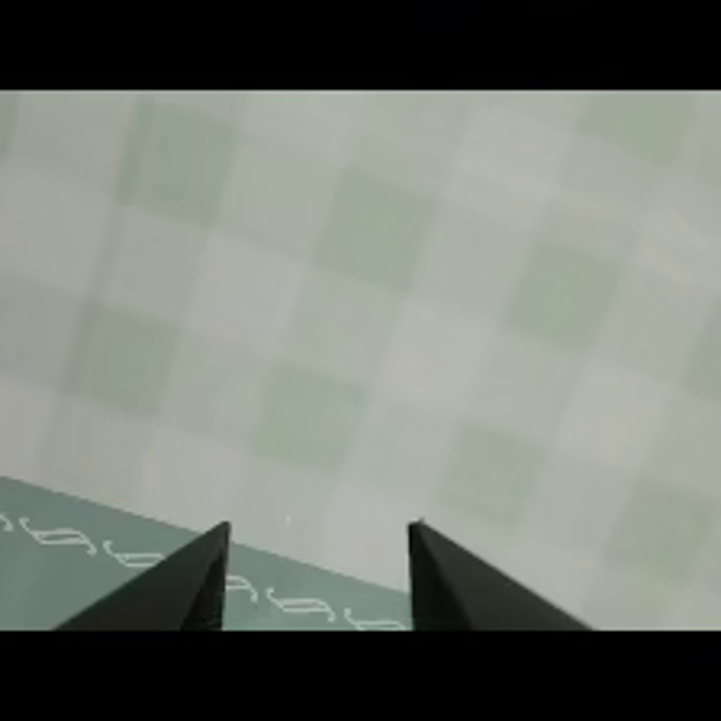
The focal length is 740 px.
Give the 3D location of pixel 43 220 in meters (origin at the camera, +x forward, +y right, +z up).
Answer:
(0.283, -0.103, 0.069)

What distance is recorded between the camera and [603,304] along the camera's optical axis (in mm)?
300

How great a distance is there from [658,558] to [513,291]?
0.453ft

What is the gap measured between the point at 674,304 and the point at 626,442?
0.060 meters

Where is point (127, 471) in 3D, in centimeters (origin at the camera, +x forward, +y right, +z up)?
(30.6, -7.7, -2.9)

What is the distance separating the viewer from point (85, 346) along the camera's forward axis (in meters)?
0.294

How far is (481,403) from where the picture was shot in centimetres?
30.7

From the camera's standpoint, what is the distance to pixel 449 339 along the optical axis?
0.986 feet

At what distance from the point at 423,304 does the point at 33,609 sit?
8.26 inches

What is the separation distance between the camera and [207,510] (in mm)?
312

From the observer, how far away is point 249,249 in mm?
288

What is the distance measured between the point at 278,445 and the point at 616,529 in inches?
6.01

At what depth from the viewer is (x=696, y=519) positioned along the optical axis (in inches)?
12.75

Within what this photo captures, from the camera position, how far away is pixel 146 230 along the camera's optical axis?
0.934ft

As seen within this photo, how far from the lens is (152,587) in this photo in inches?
5.86

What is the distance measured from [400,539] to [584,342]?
0.369ft

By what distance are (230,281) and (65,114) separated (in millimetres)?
86

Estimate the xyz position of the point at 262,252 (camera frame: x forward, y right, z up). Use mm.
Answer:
(289, -20, 58)
